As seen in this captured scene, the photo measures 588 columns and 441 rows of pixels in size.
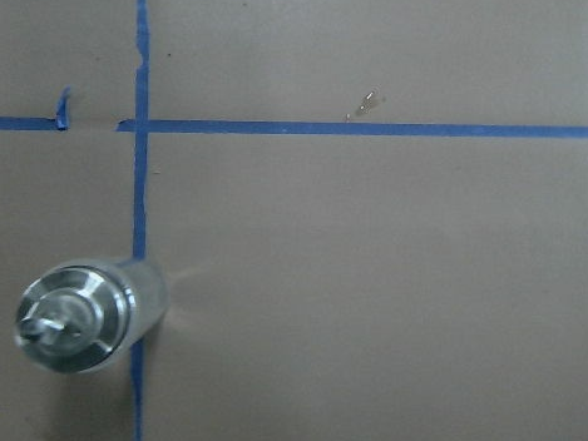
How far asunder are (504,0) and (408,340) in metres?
0.307

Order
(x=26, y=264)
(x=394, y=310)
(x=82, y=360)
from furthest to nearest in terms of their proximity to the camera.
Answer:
1. (x=394, y=310)
2. (x=26, y=264)
3. (x=82, y=360)

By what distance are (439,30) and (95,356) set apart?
0.374 meters

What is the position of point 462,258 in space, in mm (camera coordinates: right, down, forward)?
(142, 32, 488)

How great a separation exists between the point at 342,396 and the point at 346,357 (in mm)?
31

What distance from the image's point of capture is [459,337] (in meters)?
0.485

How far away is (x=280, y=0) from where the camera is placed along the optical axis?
475 millimetres

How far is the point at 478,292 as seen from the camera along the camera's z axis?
48.9 cm

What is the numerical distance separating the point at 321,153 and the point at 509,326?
21.7 centimetres

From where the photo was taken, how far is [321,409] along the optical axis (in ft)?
1.541

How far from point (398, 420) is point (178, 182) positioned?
0.262 m

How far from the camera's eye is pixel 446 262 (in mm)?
486

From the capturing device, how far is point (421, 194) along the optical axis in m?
0.485

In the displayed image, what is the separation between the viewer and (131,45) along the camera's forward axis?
0.460 metres

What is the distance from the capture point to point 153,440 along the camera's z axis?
1.490ft

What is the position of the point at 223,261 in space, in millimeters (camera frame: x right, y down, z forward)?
(-56, 32, 464)

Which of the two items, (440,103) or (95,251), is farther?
(440,103)

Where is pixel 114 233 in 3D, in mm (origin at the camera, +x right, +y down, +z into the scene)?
(-139, 10, 455)

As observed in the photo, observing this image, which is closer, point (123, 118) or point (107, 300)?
point (107, 300)

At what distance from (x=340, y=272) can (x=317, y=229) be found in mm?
40

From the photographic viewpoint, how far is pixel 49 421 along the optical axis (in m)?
0.446

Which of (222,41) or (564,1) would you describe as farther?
(564,1)

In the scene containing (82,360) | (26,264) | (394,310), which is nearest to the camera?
(82,360)
